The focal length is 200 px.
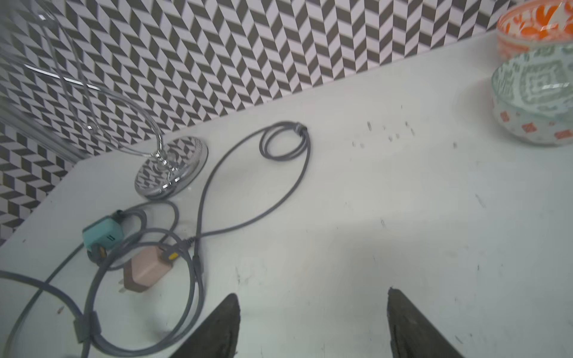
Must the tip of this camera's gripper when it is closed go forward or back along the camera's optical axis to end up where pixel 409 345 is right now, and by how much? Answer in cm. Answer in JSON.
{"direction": "back", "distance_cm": 2.6}

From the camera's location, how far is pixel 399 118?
0.310 meters

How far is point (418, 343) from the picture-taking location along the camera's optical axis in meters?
0.063

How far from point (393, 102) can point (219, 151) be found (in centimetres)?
32.8

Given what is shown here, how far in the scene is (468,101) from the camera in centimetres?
29.0

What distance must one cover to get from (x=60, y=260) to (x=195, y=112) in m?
0.358

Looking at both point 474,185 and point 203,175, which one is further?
point 203,175

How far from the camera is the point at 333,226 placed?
0.238 m

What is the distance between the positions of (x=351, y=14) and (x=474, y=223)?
35.7cm

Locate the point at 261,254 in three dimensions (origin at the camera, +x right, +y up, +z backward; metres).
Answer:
(-0.042, -0.079, -0.242)

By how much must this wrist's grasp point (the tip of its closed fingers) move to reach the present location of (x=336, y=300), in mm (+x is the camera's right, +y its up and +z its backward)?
(37, -53, -97)

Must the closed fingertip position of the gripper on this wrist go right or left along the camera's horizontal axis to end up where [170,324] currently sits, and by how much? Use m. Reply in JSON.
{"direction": "left", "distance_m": 0.047}

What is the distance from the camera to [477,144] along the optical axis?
246mm

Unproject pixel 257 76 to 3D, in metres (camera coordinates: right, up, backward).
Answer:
(-0.084, 0.216, -0.427)

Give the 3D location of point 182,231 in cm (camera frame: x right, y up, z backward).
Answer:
(-17.2, -6.7, -30.2)

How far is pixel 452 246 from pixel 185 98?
0.544 metres

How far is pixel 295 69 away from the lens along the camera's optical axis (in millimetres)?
416

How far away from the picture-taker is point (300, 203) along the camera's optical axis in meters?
0.269

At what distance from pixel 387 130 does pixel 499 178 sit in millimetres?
138

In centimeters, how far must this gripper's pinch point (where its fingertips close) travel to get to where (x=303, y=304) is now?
11.9

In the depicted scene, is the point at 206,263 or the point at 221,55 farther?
the point at 221,55

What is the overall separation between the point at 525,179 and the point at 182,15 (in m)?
0.534

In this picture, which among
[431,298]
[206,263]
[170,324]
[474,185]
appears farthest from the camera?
[206,263]

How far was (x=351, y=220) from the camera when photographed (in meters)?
0.236

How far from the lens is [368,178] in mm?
262

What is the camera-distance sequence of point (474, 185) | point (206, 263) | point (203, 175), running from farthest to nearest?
point (203, 175), point (206, 263), point (474, 185)
